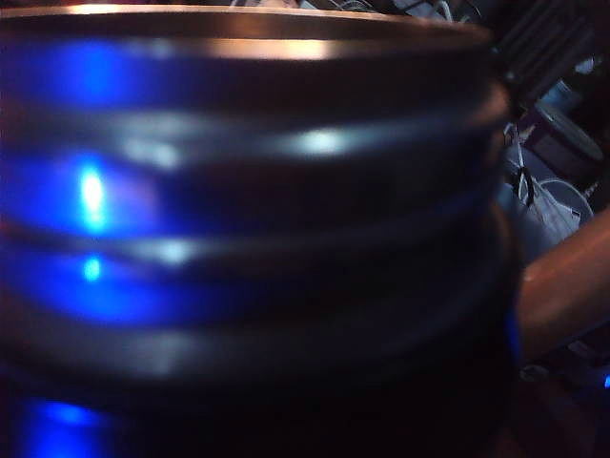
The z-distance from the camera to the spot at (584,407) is 38.7 centimetres.
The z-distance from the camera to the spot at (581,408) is 38.4 centimetres.
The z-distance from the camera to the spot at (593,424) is 37.9 centimetres.
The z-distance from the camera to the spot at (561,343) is 27.9 centimetres.
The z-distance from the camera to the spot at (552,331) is 28.0 centimetres.
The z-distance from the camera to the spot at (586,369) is 29.3 centimetres.
